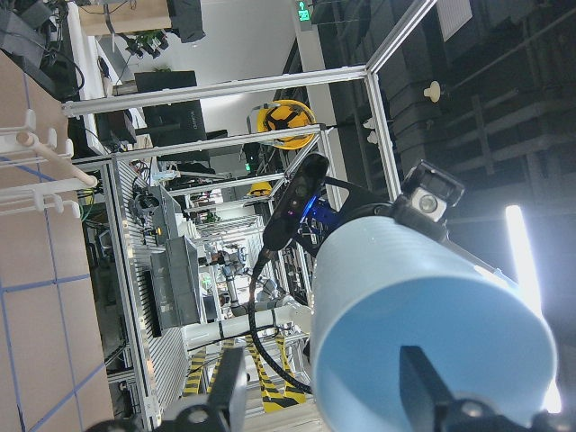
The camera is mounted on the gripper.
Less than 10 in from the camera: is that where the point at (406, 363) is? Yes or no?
Yes
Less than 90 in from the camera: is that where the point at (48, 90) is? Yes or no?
Yes
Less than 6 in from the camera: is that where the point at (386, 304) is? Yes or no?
No
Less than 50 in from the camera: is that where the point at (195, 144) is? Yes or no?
No
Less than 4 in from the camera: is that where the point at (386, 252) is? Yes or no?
No
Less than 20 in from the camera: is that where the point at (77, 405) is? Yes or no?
No
